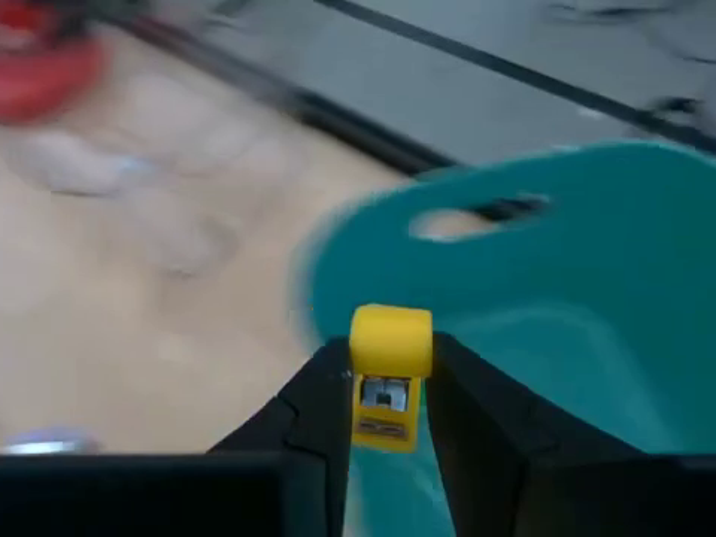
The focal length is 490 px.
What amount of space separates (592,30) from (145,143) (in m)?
1.566

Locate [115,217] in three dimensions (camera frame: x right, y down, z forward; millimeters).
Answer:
(-189, -40, 367)

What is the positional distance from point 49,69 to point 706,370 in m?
0.538

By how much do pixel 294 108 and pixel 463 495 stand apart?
378 mm

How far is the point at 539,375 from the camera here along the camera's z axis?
28.1 cm

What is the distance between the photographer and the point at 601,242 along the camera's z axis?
0.828 ft

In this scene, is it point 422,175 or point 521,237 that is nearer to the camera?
point 521,237

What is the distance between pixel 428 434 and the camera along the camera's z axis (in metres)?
0.267

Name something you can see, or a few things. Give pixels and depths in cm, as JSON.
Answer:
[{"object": "teal bin", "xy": [636, 255], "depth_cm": 24.8}]

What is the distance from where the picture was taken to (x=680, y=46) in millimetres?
1440

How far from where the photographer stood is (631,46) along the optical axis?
4.798 ft

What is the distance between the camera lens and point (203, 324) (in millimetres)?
315

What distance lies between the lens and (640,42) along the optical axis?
1.468 metres

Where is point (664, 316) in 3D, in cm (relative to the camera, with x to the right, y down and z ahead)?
(15.5, 2.5, 24.9)

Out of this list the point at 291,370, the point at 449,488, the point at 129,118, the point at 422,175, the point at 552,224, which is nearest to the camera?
the point at 449,488

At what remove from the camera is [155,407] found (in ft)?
0.948

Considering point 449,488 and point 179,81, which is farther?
point 179,81

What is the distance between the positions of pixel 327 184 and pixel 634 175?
209mm
